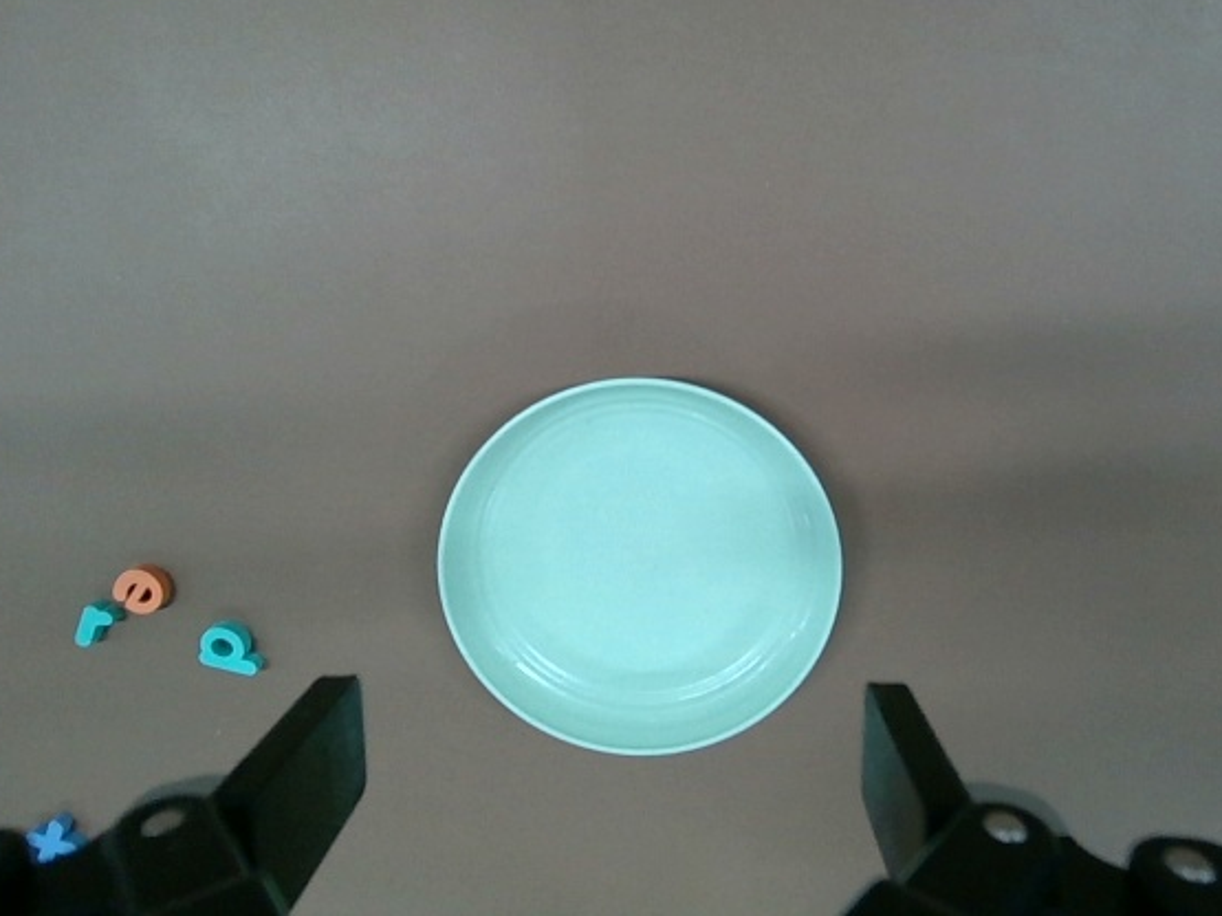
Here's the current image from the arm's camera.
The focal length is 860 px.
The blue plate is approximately 197 mm in width.
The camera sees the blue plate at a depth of 438 mm.
